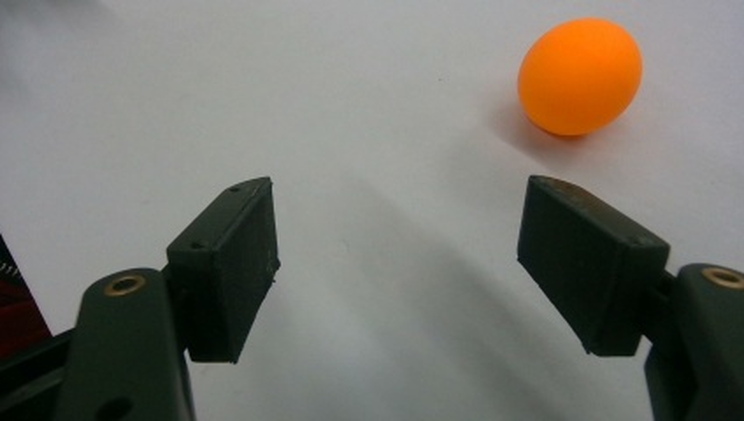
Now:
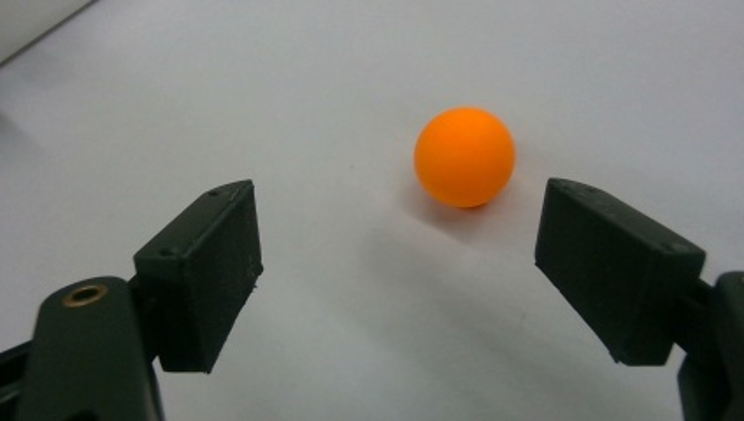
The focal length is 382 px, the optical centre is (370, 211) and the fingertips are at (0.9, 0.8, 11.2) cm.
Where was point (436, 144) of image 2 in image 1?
[545, 63]
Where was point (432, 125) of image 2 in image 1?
[546, 39]
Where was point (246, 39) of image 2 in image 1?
out of view
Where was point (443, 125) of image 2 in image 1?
[558, 41]
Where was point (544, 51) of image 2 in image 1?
out of view
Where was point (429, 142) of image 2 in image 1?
[537, 60]
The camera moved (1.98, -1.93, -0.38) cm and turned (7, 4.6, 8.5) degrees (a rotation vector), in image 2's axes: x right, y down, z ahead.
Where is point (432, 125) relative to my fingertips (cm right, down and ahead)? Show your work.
Match in image 1: (546, 39)
Lens distortion: small
Without the rotation = (546, 39) rotated by (-7, -4.6, -8.5) degrees = (481, 77)
Shift in x = 481 − 432 = 49 px
Pixels from centre = 481 − 370 = 111 px
Depth = (focal length × move right − pixels from centre × move ahead) / shift = (382 × 1.98 − 111 × (-0.38)) / 49 = (756.36 − (-42.18)) / 49 = 798.54 / 49 = 16.3 cm
Right of the camera = (x − centre x) × depth / focal length = (432 − 370) × 16.3 / 382 = 2.6 cm
Down from the camera = (y − centre y) × depth / focal length = (125 − 211) × 16.3 / 382 = -3.7 cm
Offset = (right, down, depth) − fingertips = (2.6, -3.7, 16.3) − (0.9, 0.8, 11.2) = (1.7, -4.5, 5.1) cm
Between the fingers? no
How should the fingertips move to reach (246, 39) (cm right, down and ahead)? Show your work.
Match in image 1: out of view, so can't triangulate
Depth by eye ≈ 26.3 cm
Right of the camera ≈ -8.6 cm
Down from the camera ≈ -12.0 cm
Offset = (right, down, depth) − fingertips = (-8.6, -12.0, 26.3) − (0.9, 0.8, 11.2) = (-9.5, -12.8, 15.1) cm
Between the fingers? no
